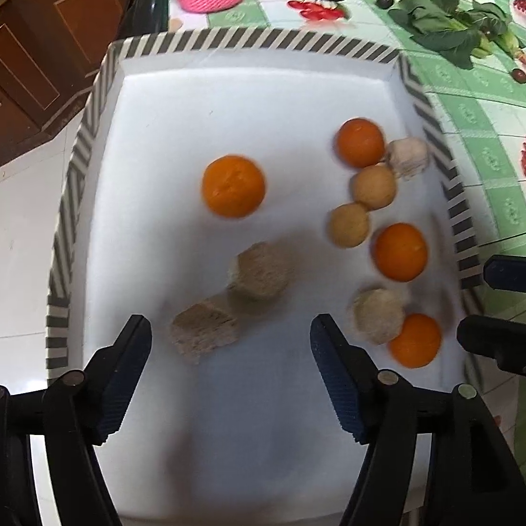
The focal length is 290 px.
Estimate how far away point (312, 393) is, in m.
0.137
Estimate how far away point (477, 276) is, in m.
0.118
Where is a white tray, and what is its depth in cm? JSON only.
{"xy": [235, 442], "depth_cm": 13.1}
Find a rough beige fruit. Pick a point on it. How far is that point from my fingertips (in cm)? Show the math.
Where the fingertips would meet: at (229, 319), depth ≈ 13.1 cm
Rough beige fruit: at (348, 221), depth ≈ 14.3 cm
Ahead = object depth - fingertip depth = 14.3 - 13.1 = 1.2 cm
Right of the fingertips ≈ 6.1 cm
Down from the fingertips ≈ -4.6 cm
Distance = sqrt(ahead^2 + right^2 + down^2) = sqrt(1.2^2 + 6.1^2 + (-4.6)^2) = 7.7 cm
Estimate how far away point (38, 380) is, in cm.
85.8
